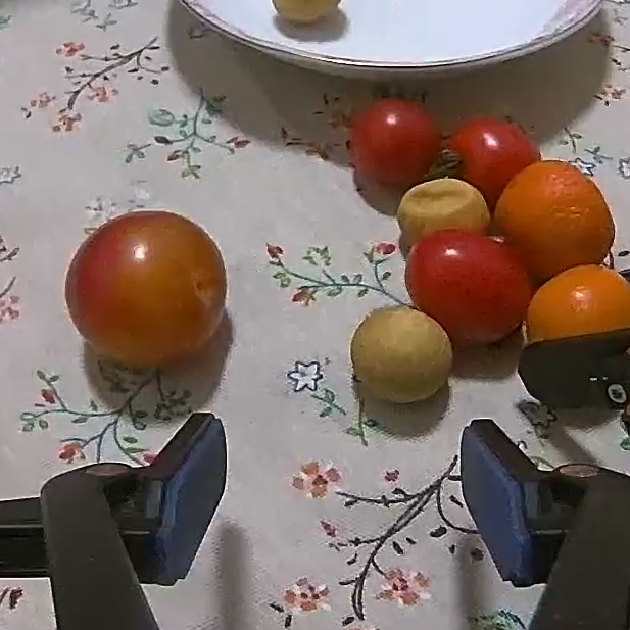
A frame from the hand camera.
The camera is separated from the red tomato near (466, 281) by 7.8 inches.
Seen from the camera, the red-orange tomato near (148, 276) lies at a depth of 7.3 inches.
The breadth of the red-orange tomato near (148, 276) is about 1.7 inches.
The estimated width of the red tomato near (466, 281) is 1.4 inches.
